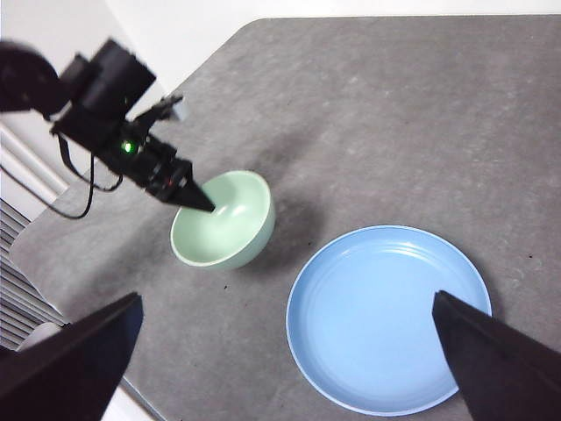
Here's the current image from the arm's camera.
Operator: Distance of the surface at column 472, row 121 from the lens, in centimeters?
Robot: About 54.0 cm.
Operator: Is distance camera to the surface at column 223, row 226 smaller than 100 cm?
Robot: Yes
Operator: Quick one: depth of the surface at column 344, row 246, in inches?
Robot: Roughly 18.3 in from the viewpoint.
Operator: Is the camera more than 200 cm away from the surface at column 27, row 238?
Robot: No
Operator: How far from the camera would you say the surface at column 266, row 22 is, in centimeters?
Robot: Roughly 96.9 cm.
